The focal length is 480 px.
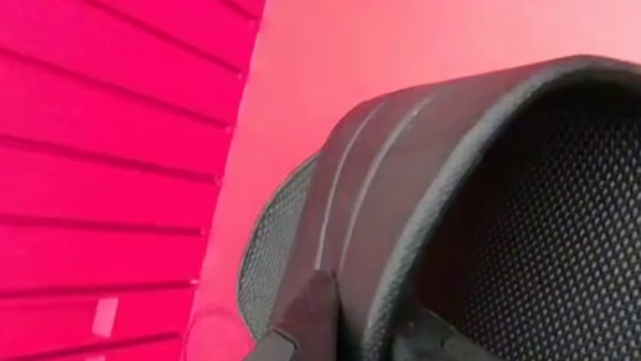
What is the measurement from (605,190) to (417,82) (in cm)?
11.7

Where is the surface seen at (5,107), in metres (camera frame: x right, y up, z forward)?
(-0.123, 0.028, 0.180)

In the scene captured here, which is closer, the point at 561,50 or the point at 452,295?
the point at 452,295

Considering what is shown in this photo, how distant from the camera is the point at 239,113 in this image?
28.3 cm

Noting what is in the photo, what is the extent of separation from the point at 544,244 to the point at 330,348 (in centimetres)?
9.1

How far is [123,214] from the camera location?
0.233 metres

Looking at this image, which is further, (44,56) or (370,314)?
(44,56)

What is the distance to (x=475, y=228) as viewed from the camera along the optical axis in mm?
141

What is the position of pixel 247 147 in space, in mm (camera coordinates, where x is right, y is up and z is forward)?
(-43, 19, 277)

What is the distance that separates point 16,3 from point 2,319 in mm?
129

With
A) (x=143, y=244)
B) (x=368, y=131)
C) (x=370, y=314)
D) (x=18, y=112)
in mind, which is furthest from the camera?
(x=143, y=244)

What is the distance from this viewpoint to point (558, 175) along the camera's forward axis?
133 mm

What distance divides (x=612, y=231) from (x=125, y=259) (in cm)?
21.2

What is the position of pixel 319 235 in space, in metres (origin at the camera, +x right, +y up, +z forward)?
(0.000, -0.014, 0.118)

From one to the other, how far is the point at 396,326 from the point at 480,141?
3.3cm

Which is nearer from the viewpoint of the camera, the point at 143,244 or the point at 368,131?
the point at 368,131

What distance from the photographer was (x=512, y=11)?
21.4 centimetres

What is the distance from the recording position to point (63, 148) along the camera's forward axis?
202 mm

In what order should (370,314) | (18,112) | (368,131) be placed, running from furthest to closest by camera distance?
(18,112) > (368,131) > (370,314)

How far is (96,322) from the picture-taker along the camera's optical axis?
230 mm

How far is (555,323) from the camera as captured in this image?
0.129 metres

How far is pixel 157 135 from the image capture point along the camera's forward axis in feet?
0.793

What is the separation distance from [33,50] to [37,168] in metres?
0.047
